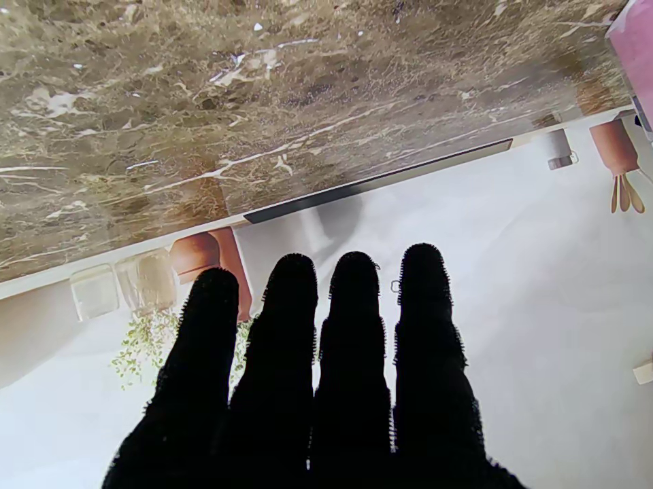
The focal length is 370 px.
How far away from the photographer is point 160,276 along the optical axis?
61.3 cm

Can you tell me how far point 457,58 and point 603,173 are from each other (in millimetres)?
540

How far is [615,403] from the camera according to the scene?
57.4cm

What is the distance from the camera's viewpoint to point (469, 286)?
0.622m

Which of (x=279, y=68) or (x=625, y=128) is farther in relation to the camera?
(x=625, y=128)

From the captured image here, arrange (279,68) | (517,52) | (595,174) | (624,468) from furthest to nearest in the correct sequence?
(595,174) → (624,468) → (517,52) → (279,68)

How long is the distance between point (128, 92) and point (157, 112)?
28 millimetres

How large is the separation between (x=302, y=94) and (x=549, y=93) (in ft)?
1.037

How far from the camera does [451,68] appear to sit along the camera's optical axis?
0.296 metres

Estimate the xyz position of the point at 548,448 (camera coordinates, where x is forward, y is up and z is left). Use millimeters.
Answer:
(572, -328, -356)

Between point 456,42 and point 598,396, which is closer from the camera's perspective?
point 456,42

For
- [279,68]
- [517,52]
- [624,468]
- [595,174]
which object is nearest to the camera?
[279,68]

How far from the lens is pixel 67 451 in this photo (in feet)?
1.896

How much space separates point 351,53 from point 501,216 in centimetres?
50.2

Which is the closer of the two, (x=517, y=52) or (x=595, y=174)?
(x=517, y=52)

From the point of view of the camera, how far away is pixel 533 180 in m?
0.649

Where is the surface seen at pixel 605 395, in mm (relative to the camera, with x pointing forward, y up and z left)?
(578, -248, -458)

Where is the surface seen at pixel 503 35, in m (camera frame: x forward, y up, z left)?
(0.269, 0.157, -0.133)

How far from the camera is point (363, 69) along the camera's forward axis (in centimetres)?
26.3

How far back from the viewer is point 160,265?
0.615m

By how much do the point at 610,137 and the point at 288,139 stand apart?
64.8cm

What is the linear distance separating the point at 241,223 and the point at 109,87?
0.401 meters

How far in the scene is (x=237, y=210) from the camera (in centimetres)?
52.6
